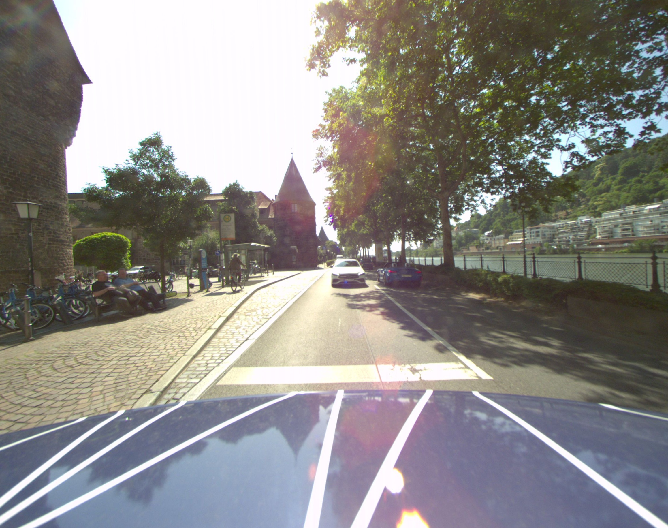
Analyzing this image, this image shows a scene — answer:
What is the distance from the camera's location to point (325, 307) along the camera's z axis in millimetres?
8816

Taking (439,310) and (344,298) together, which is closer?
(439,310)

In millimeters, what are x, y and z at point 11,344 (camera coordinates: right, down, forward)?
(-6715, 1675, 5701)

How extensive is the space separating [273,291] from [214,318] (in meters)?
6.30

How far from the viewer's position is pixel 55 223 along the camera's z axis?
15.4 meters

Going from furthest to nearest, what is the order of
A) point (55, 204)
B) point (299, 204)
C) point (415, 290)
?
1. point (299, 204)
2. point (55, 204)
3. point (415, 290)

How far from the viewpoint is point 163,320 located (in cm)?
702

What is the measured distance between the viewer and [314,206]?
159 feet

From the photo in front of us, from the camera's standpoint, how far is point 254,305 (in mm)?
9284

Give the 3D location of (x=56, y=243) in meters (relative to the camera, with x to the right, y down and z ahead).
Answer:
(-15.81, -1.20, 15.39)

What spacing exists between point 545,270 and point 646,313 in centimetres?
891

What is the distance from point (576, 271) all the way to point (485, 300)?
4458 millimetres

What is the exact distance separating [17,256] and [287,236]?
34.0 m

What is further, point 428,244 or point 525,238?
point 428,244

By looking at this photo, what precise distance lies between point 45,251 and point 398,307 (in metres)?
19.0

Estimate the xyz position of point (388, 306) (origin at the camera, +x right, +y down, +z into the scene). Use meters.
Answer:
(1.82, 1.42, 8.72)

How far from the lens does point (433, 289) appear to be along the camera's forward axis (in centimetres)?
1377

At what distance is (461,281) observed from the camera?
1202 centimetres

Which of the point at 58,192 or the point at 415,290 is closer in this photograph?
the point at 415,290

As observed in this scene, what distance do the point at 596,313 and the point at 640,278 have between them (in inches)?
197

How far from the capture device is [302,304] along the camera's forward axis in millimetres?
9416

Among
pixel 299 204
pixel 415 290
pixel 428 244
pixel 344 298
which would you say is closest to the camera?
pixel 344 298

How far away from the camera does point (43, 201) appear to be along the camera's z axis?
14782 millimetres
